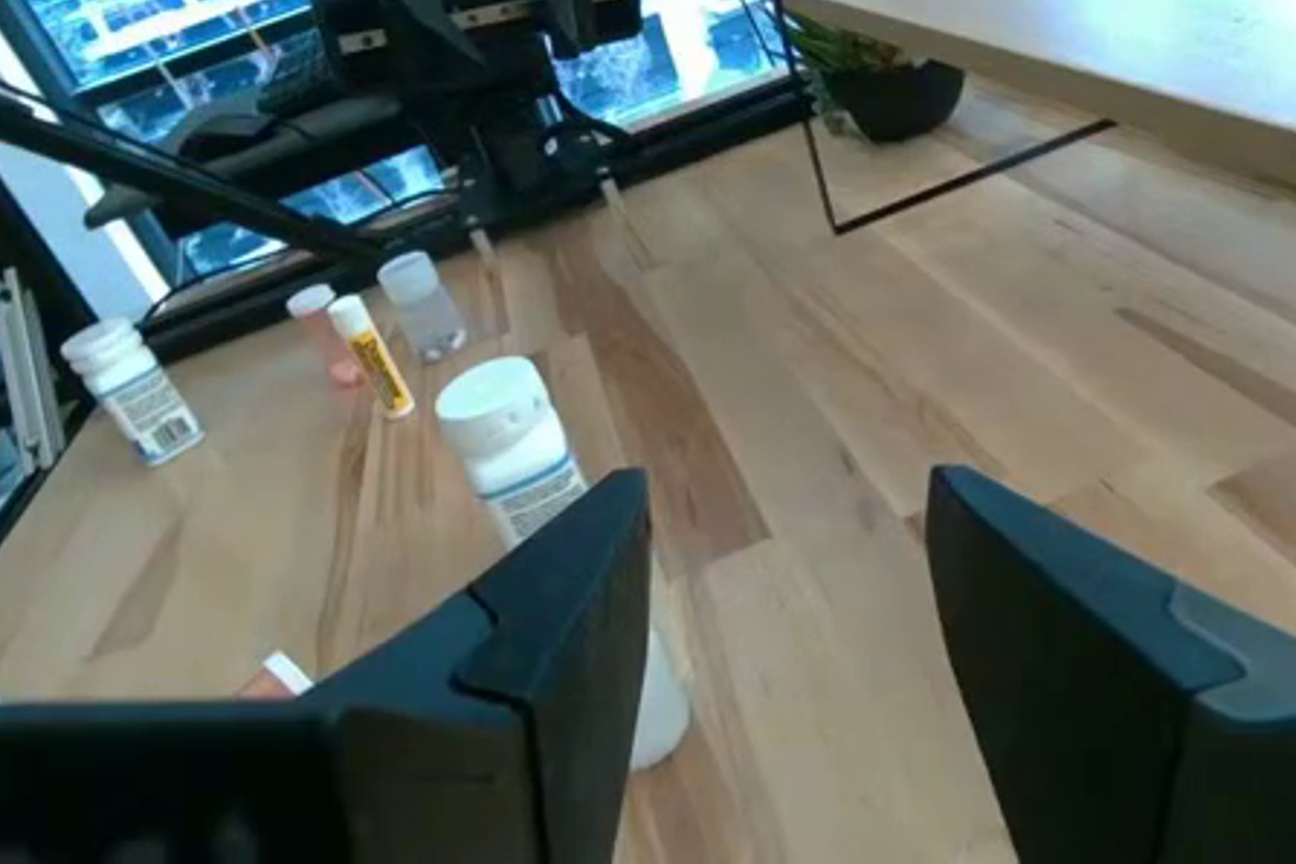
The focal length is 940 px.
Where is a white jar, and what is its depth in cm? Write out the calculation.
Position in the image: (105, 355)
Edges: (88, 328), (180, 451)
Size in the image = sqrt((180 - 88)**2 + (451 - 328)**2) = 154 px
Real size ~ 8.9 cm
Depth = focal length * real size / size in the image = 940 * 8.9 / 154 = 54.3 cm
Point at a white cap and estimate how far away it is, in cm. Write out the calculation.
Position in the image: (494, 401)
Edges: (445, 434), (539, 377)
Size in the image = sqrt((539 - 445)**2 + (434 - 377)**2) = 110 px
Real size ~ 3.9 cm
Depth = focal length * real size / size in the image = 940 * 3.9 / 110 = 33.3 cm
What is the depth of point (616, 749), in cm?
8.4
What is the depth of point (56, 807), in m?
0.04
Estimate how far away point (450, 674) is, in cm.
6.1
